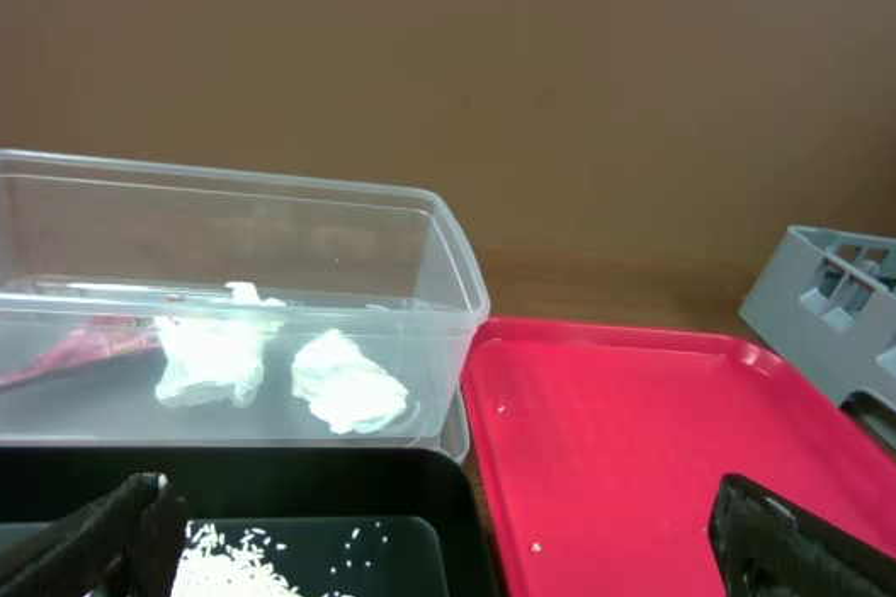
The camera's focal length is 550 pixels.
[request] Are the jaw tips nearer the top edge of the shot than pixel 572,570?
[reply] Yes.
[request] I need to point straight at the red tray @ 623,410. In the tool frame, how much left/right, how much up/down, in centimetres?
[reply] Right by 12.8 cm, down by 17.1 cm.
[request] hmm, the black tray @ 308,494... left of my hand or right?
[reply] Left.
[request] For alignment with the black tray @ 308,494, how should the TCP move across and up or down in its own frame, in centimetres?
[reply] Left by 7.0 cm, down by 13.4 cm.
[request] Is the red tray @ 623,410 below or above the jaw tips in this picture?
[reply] Above.
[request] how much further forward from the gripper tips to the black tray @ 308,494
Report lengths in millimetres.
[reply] 137 mm.
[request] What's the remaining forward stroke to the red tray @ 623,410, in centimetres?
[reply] 25.7 cm.
